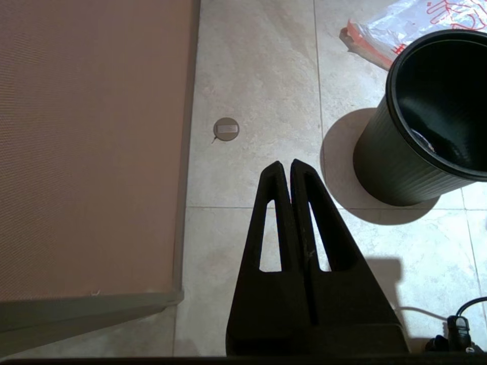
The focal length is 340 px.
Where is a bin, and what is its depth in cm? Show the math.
Location: (400, 172)
Edges: (408, 45), (482, 181)
Span in pixels = √((482 - 408)² + (181 - 45)²) = 155 px
True span ≈ 23.9 cm
Distance from the camera = focal length × true span / span in pixels = 340 × 23.9 / 155 = 52.4 cm
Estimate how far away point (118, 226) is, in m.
0.38
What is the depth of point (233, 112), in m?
0.79
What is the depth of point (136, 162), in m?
0.44
